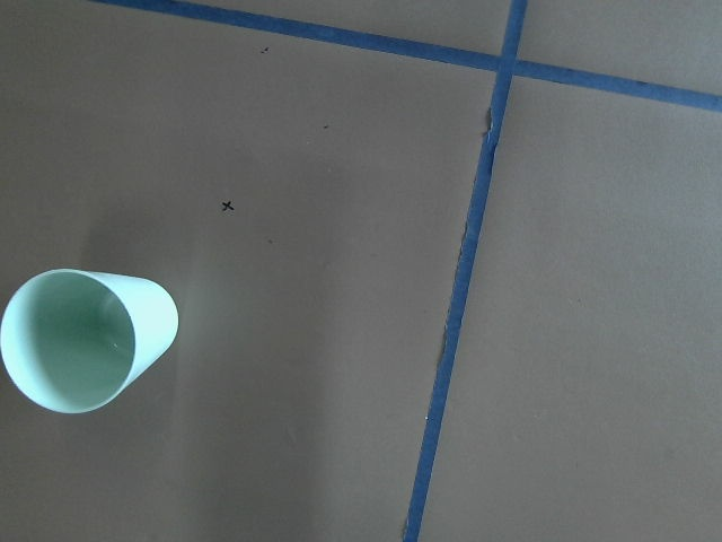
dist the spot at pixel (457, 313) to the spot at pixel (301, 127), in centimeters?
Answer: 16.2cm.
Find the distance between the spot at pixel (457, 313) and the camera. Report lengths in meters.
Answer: 0.351m.
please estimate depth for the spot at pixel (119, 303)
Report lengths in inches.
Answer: 13.9in.
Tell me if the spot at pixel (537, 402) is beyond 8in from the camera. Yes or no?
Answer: Yes.
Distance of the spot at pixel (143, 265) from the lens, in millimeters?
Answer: 356mm.
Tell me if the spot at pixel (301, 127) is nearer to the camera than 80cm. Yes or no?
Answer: Yes.
